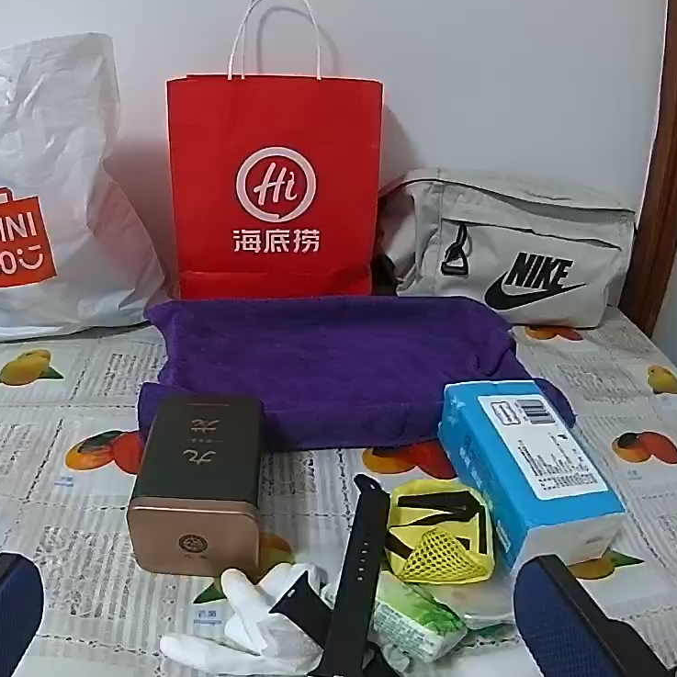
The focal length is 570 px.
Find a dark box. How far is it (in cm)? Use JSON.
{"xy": [197, 481], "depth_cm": 34.5}
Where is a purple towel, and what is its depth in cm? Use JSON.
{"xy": [336, 365], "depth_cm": 56.9}
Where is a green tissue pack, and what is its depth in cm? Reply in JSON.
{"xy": [413, 618], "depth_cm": 28.1}
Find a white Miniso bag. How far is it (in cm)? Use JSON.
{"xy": [33, 200], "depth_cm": 48.5}
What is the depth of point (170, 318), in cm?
58.1
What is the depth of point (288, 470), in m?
0.448
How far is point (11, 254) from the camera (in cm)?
51.4
